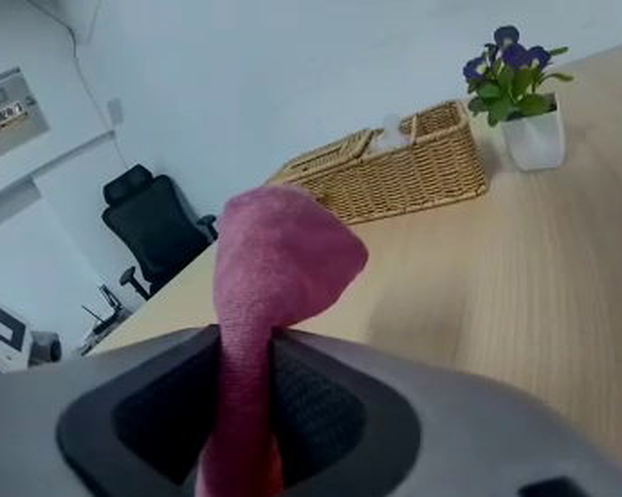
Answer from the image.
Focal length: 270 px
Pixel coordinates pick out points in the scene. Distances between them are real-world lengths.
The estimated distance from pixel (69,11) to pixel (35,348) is 252.4 cm.
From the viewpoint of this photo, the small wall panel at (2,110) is 90.3 cm away.
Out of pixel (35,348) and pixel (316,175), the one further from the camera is pixel (316,175).
